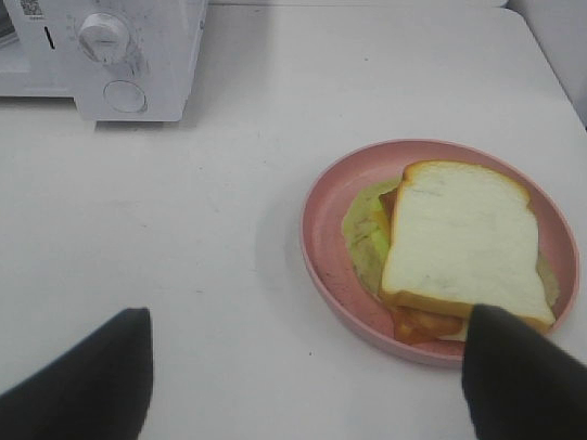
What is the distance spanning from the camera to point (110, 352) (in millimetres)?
97

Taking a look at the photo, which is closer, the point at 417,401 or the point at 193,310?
the point at 417,401

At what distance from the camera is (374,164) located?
474 millimetres

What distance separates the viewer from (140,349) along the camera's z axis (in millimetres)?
112

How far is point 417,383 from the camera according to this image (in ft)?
1.208

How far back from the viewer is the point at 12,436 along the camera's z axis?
72 mm

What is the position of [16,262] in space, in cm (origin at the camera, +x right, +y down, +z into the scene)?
(-21.4, 3.3, 43.1)

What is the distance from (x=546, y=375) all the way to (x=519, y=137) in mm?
487

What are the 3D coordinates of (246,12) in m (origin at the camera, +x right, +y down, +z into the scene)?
(-0.058, -0.258, 0.669)

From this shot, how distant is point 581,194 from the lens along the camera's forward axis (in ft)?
1.575

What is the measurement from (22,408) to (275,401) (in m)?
0.298

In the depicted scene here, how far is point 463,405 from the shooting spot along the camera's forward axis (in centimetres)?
35.9

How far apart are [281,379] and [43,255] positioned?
8.44 inches

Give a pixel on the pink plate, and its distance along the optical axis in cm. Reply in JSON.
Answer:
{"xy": [326, 236], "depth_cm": 43.4}

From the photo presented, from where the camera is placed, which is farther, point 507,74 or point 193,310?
point 507,74

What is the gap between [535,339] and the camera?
0.099 metres

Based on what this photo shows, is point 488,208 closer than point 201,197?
Yes

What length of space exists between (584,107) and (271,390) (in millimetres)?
448
